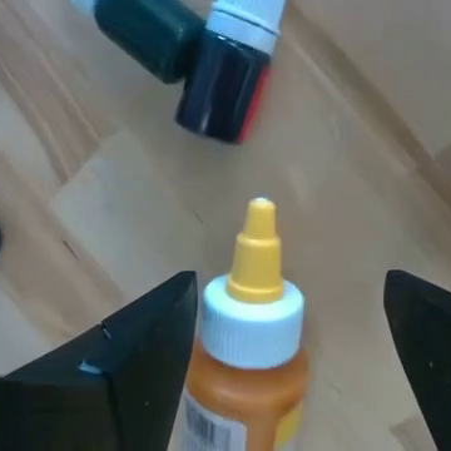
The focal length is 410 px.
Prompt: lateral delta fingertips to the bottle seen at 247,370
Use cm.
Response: left 1.4

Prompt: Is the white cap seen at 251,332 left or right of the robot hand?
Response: left

